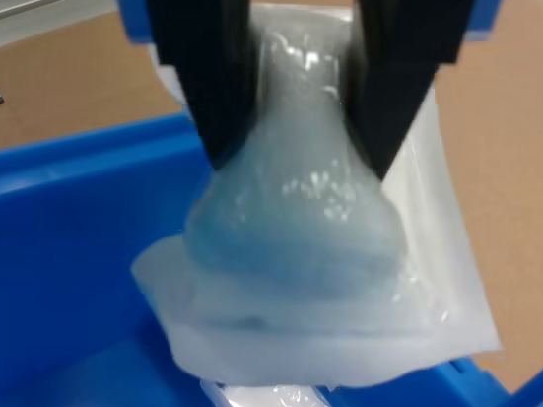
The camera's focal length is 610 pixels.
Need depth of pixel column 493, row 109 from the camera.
It's about 42.3 cm away.
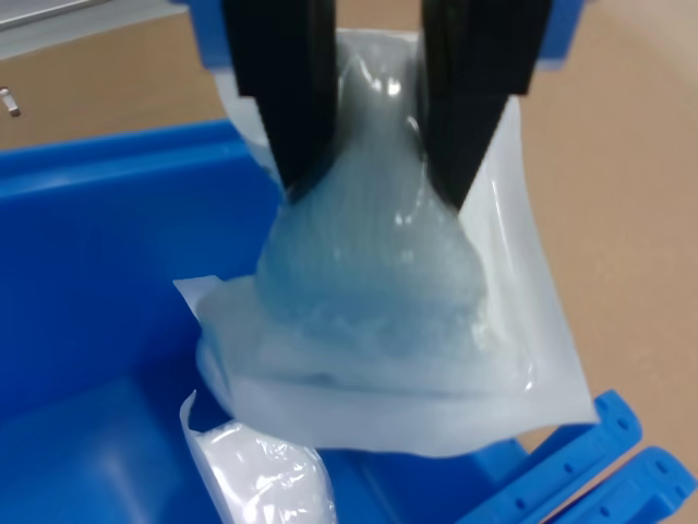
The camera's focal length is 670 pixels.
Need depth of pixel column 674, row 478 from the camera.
It's about 19.0 cm away.
